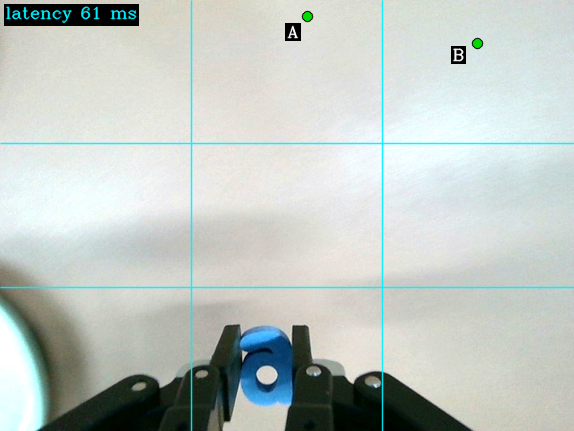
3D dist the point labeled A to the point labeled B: 0.117 metres
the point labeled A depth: 0.234 metres
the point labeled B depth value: 0.233 metres
